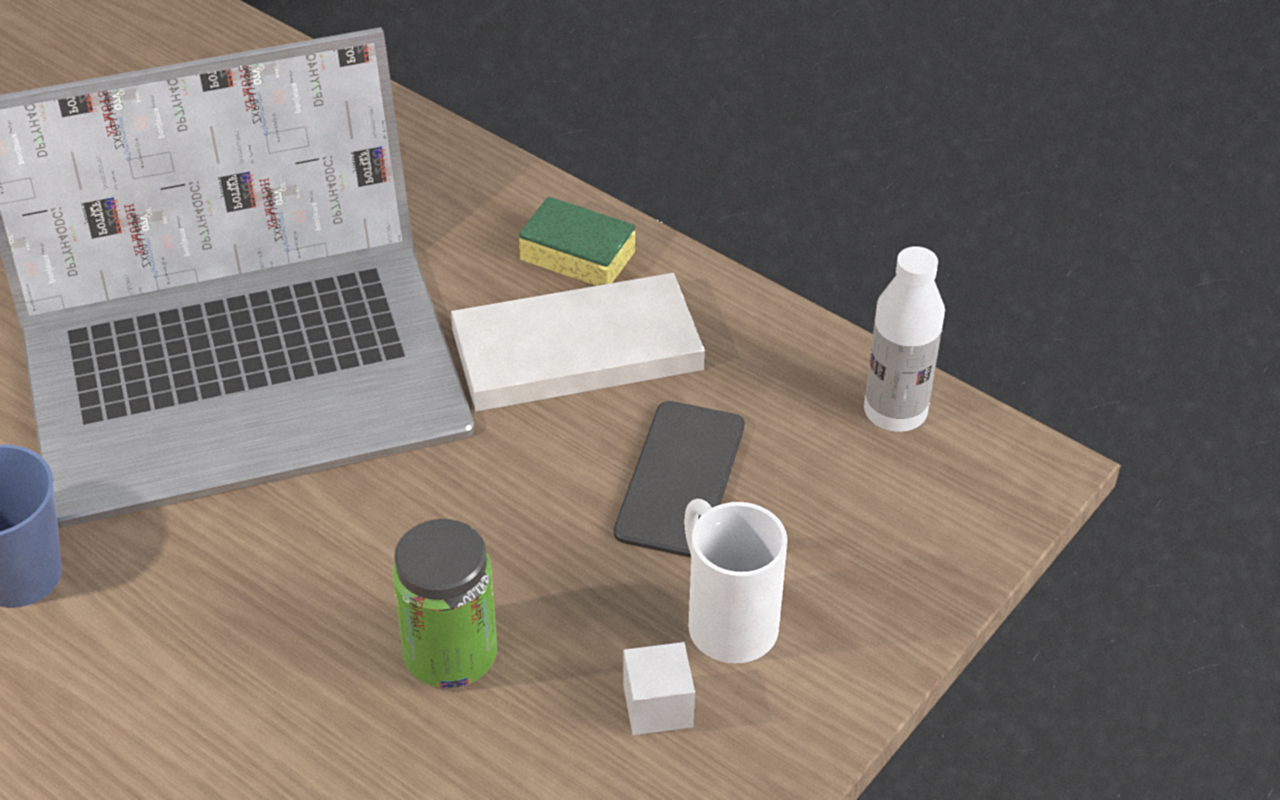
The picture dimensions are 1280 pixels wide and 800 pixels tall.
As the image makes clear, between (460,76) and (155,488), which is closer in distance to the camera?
(155,488)

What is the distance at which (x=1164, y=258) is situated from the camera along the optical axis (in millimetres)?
3150

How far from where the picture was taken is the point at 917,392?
1598 mm

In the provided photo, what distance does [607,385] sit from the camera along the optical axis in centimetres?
165.7

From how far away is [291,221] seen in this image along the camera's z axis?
1.707 meters

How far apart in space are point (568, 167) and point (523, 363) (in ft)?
5.517

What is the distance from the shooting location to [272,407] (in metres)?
1.625

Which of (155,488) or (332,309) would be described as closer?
(155,488)

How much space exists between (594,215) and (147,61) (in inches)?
20.04

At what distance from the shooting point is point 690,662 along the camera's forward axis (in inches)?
57.88

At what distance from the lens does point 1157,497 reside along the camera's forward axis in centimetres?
281.2

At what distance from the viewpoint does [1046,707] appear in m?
2.569

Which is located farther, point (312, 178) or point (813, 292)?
point (813, 292)

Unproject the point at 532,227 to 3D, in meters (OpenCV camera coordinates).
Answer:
(-0.093, -0.150, 1.745)

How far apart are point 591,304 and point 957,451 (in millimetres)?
329

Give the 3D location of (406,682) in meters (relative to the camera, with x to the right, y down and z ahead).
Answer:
(-0.169, 0.204, 1.456)

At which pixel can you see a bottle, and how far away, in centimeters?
[905,344], 155.6 centimeters

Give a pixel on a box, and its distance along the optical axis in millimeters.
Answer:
(576, 341), 1662 millimeters

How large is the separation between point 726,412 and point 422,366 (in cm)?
25.4
